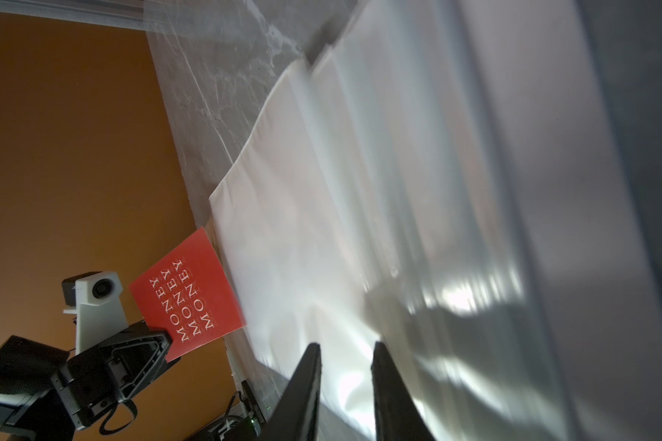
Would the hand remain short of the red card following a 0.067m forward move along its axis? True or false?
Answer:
True.
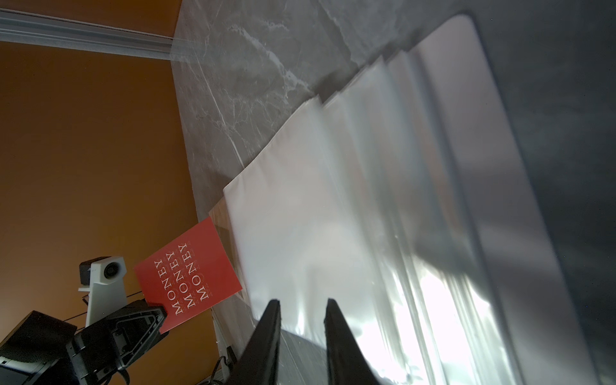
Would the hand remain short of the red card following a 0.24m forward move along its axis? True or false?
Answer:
False.
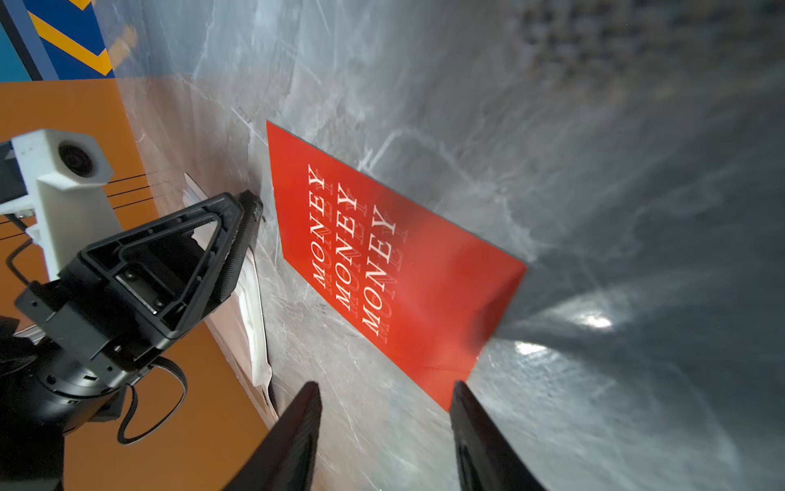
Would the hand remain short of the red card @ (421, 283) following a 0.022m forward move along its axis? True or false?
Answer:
True.
